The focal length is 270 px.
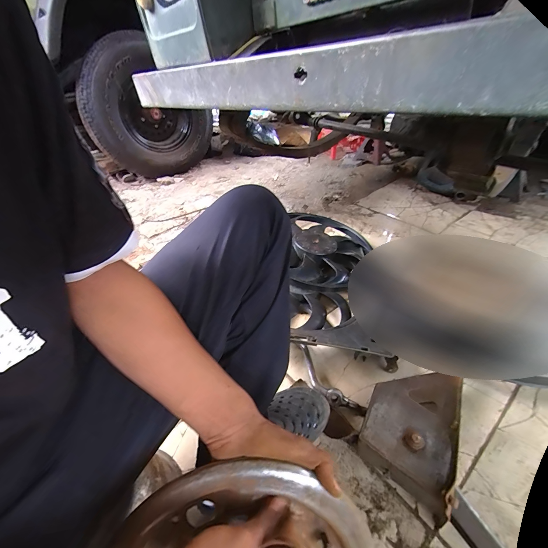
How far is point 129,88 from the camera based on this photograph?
1300 mm

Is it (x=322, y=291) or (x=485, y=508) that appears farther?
(x=322, y=291)

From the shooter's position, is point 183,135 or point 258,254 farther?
point 183,135

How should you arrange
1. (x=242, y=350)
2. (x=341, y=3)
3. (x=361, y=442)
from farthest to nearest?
1. (x=341, y=3)
2. (x=361, y=442)
3. (x=242, y=350)

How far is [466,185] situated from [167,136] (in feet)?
5.088

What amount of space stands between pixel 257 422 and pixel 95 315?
211 millimetres

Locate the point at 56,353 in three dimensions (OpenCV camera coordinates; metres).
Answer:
(-0.181, 0.067, 0.222)

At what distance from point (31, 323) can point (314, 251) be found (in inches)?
25.44

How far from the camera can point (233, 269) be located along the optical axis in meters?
0.364

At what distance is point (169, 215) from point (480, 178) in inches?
48.18

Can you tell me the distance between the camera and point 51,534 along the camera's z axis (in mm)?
220

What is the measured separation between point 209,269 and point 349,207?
0.945 meters

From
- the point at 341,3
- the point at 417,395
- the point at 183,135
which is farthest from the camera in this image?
the point at 183,135

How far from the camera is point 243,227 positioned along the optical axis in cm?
37.1

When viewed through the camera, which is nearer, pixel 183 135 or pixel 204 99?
pixel 204 99

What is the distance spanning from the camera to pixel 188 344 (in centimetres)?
31.2

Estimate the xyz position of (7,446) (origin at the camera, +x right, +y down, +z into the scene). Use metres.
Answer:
(-0.198, 0.128, 0.197)

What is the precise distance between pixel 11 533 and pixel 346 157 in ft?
5.995

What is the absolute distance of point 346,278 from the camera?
751 millimetres

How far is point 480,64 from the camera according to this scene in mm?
314

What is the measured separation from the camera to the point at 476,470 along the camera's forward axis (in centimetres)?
43.6

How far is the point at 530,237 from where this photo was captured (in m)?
0.808

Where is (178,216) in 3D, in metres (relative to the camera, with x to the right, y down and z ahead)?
(-0.460, -0.275, 1.276)
